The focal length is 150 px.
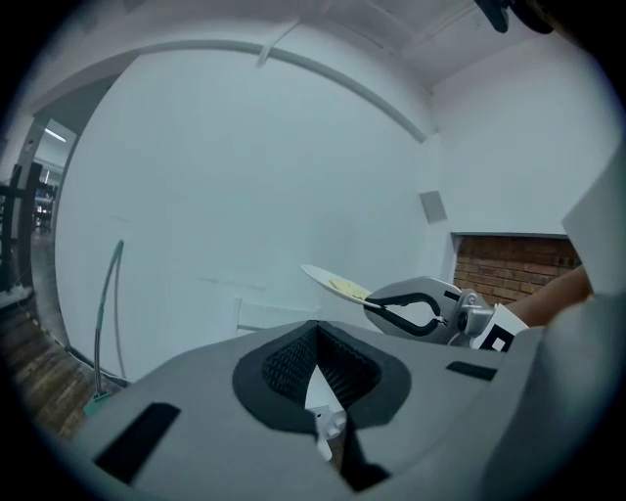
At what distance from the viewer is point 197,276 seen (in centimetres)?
45.5

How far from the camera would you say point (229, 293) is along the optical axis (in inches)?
19.62

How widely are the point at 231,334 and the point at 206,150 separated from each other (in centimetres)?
72.6

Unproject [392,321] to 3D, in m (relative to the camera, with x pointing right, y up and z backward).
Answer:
(0.089, -0.083, -0.149)

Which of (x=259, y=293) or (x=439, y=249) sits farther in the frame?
(x=439, y=249)

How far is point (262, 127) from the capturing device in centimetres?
48.6

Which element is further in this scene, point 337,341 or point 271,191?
point 271,191

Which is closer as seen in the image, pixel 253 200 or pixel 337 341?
pixel 337 341

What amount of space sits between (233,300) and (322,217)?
0.483 metres

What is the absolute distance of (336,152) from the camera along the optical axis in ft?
1.987

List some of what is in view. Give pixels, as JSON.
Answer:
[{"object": "plate", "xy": [332, 283]}]

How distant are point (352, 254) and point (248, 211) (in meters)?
0.473

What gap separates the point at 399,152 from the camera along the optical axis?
0.748 metres

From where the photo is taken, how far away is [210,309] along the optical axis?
475mm

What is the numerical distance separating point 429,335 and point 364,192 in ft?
2.202

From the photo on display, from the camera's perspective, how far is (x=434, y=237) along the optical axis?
0.825 meters

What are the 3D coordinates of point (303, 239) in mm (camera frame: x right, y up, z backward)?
(-45, 40, -584)

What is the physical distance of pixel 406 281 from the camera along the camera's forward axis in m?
0.154
